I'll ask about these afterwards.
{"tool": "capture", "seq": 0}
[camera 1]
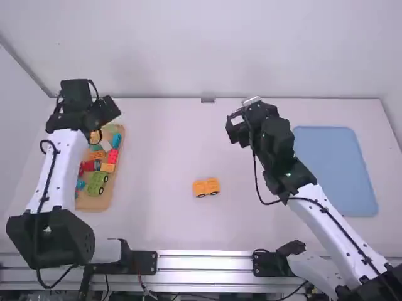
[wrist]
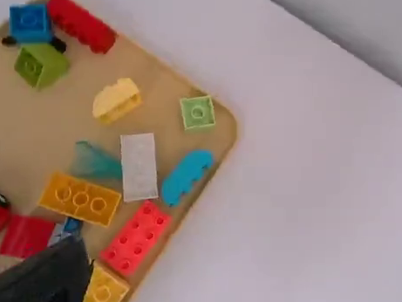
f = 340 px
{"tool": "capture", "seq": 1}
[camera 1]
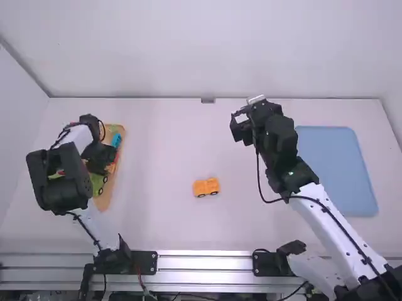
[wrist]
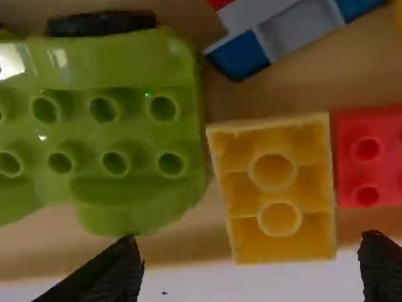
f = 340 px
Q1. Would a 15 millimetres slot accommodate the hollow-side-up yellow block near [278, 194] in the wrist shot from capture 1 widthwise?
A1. No

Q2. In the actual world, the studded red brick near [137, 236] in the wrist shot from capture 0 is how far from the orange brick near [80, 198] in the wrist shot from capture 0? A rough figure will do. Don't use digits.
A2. Sixty-two millimetres

